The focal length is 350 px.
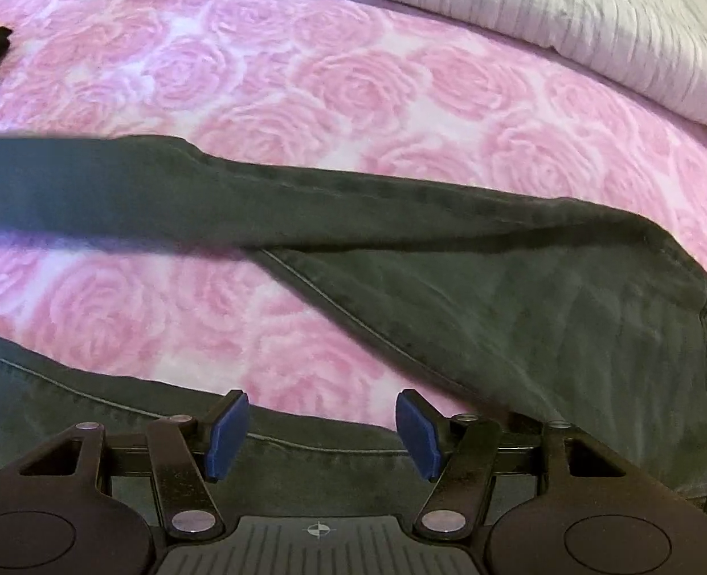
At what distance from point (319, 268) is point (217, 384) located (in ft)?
0.30

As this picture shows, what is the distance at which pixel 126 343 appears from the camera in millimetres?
196

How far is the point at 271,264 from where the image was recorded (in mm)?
222

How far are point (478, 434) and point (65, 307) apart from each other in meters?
0.26

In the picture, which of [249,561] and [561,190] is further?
[561,190]

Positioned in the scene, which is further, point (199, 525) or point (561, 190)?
point (561, 190)

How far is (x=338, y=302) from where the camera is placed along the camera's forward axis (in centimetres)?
21.5

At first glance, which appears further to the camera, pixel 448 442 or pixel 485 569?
pixel 448 442

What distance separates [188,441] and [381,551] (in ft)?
0.20

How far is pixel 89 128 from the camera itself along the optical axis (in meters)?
0.24

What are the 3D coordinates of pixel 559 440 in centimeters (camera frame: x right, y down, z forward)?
(5.8, 4.2, 8.2)

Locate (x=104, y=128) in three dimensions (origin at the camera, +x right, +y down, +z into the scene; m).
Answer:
(-0.220, -0.145, 0.246)

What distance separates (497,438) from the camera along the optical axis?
8.8cm

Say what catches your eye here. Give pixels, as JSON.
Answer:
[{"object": "jeans", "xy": [518, 290]}]

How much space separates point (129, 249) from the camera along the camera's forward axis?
0.707 feet

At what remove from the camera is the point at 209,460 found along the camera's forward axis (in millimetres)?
82

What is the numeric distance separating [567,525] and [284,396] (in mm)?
171

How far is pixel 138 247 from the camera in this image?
8.53 inches
